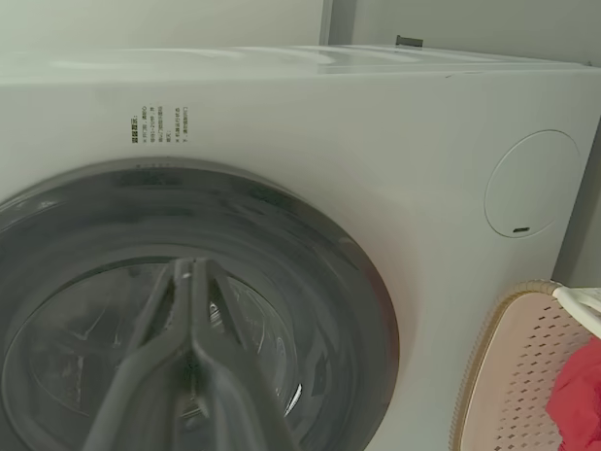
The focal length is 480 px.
Tell me whether pixel 568,48 is closer to the camera than pixel 4,414. Answer yes or no.
No.

Please determine how far apart pixel 7,232 and pixel 149,13 are. Answer in cm. Tell me briefly.
Straight line: 70.2 cm.

Pixel 19,338 or pixel 149,13, farther from camera? Answer in a sentence.
Pixel 149,13 is further away.

For my depth test, please say which of pixel 402,240 and pixel 227,95 is the farther object. Answer in a sentence.
It's pixel 402,240.

Estimate depth: pixel 7,232. Answer in cm. Answer in a sentence.
The camera is 35.4 cm from pixel 7,232.

